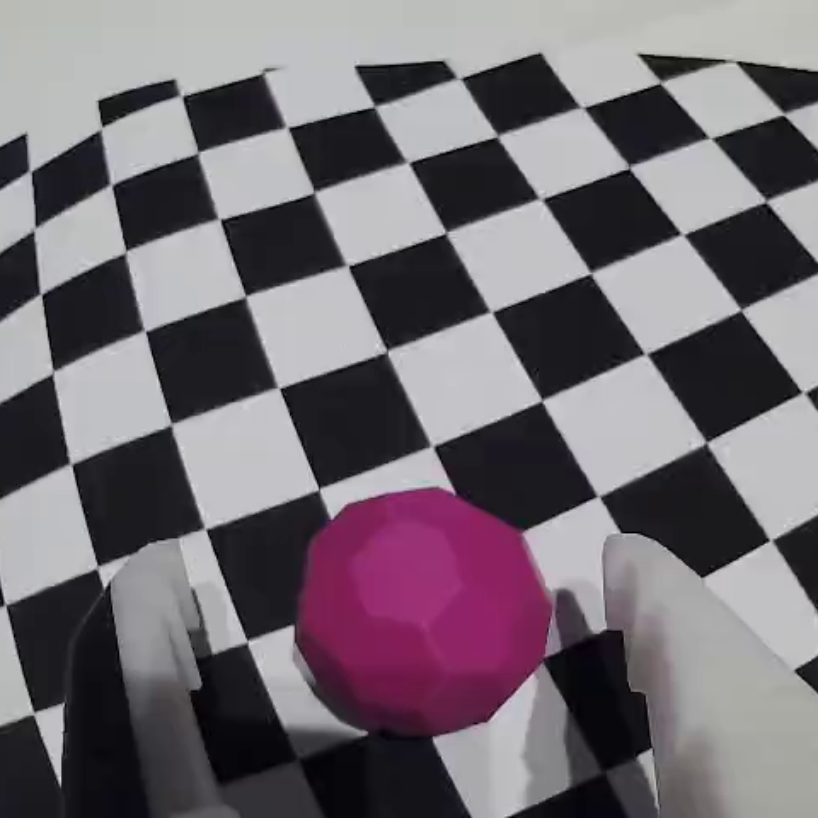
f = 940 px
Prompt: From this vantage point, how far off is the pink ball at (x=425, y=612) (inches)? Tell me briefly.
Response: About 4.2 in.

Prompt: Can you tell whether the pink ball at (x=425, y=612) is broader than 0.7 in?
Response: yep

